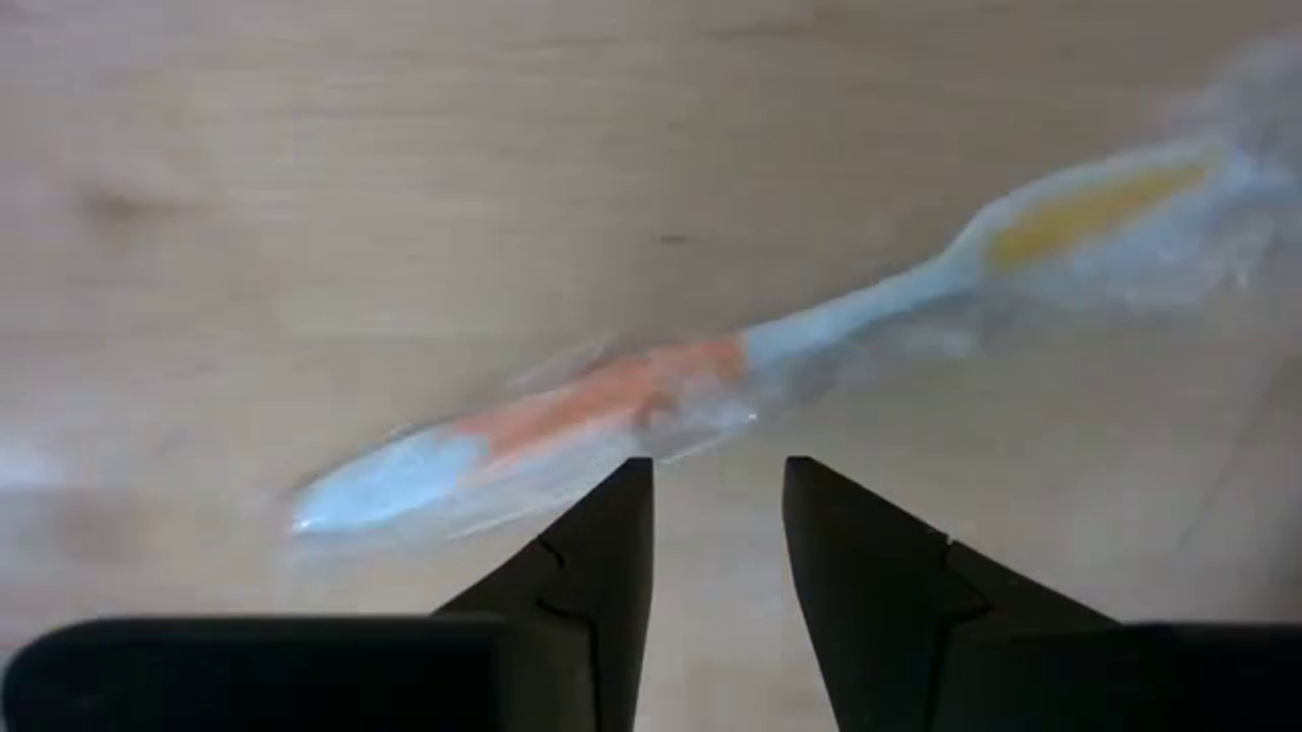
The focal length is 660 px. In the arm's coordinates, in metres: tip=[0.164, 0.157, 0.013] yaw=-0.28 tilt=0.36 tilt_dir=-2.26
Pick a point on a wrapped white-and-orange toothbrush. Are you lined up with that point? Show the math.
Wrapped white-and-orange toothbrush: at (672, 397)
Going straight down, the gripper lands at: (725, 411)
Gap right in the image ~ -0.010 m
Gap up in the image ~ 0.001 m
Image right, in the arm's axes = (cos(yaw), sin(yaw)) = (cos(-0.28), sin(-0.28)) = (0.961, -0.276)
Image up, in the arm's axes = (-sin(yaw), cos(yaw)) = (0.276, 0.961)
Move = gap right * image right + gap up * image up = -0.010 * (0.961, -0.276) + 0.001 * (0.276, 0.961) = (-0.009, 0.004) m
New position = tip + move = (0.164, 0.157) + (-0.009, 0.004) = (0.155, 0.161) m
Distance to move = sqrt((-0.009)**2 + 0.004**2) = 0.010 m
Lined up (within 0.02 m)? 0.010 < 0.02, so yes
